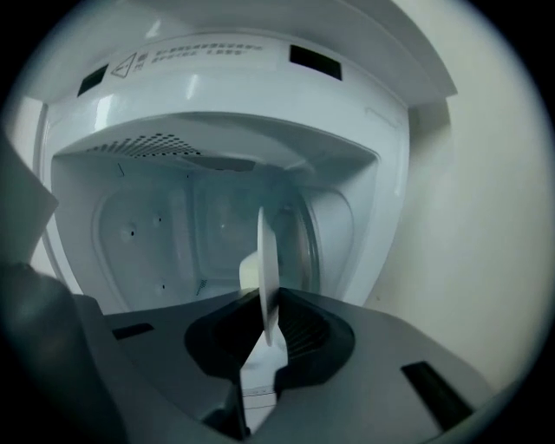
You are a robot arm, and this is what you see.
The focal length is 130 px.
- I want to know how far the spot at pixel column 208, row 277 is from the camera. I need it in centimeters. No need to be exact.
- 31 cm
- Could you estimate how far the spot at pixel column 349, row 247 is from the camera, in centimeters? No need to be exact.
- 7 cm
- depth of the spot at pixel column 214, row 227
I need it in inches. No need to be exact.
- 11 in
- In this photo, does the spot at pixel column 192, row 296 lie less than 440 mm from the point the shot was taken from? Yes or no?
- Yes
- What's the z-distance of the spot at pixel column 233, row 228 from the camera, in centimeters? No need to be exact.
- 29 cm
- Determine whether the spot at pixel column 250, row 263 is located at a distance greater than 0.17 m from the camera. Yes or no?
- No
